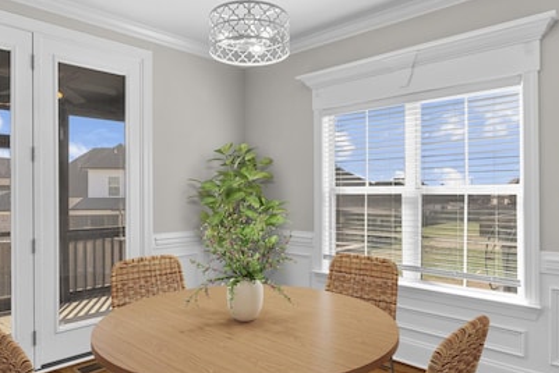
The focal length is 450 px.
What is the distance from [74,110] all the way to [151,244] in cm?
128

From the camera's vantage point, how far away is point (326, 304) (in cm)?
219

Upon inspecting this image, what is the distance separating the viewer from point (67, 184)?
345 centimetres

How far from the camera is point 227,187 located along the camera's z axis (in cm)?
416

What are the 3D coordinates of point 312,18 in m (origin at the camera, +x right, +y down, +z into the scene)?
(0.27, -1.39, 3.76)

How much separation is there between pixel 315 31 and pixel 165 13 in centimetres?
131

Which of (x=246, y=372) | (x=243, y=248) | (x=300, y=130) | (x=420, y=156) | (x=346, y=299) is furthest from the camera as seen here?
(x=300, y=130)

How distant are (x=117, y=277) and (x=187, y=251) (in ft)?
5.73

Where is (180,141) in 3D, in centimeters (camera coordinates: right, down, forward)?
(-93, -42, 420)

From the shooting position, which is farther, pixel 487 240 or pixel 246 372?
pixel 487 240

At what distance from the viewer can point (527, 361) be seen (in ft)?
9.48

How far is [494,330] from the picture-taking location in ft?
9.91

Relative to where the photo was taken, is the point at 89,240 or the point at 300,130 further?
the point at 300,130

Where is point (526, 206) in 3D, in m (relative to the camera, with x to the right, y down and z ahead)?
(1.58, 0.13, 2.92)

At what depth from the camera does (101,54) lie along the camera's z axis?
3.66 metres

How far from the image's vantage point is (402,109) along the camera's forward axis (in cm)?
356

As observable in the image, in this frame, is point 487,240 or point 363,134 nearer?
point 487,240

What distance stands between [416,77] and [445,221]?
3.62 ft

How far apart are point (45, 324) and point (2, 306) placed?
35cm

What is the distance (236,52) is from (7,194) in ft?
6.42

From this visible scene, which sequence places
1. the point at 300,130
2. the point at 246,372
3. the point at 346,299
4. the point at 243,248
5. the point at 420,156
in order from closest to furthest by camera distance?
the point at 246,372, the point at 243,248, the point at 346,299, the point at 420,156, the point at 300,130

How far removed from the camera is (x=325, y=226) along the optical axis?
4062 mm

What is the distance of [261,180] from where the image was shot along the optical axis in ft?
14.9
